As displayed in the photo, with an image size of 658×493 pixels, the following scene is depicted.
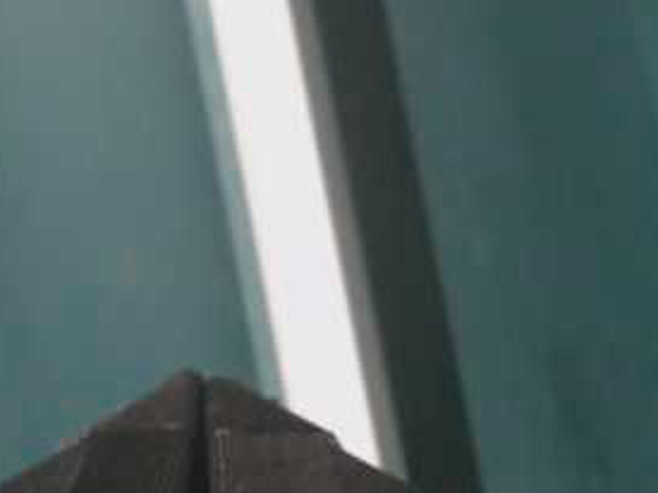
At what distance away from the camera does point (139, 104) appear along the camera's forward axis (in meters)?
0.340

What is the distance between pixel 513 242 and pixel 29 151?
0.352ft

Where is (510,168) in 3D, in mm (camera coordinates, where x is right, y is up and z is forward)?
(38, 16, 328)

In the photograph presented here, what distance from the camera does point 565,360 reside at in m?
0.324

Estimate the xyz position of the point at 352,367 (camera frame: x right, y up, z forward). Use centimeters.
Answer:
(0.5, -2.5, 32.3)

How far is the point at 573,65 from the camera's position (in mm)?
328

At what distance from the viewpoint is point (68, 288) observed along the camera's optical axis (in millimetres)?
340

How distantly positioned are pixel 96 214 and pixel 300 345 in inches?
2.20

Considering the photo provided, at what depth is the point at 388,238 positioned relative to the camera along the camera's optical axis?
1.082 ft

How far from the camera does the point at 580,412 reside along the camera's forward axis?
323mm

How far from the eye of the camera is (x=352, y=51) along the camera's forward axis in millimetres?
333

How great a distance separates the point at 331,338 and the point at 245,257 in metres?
0.025

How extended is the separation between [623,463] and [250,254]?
88 millimetres

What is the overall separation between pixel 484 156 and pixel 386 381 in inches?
2.01

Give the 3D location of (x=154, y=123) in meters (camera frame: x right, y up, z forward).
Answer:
(-0.038, 0.027, 0.339)

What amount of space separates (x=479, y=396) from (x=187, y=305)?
6.5 centimetres

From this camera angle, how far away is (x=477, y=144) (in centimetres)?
33.0

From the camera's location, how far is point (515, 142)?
0.329m
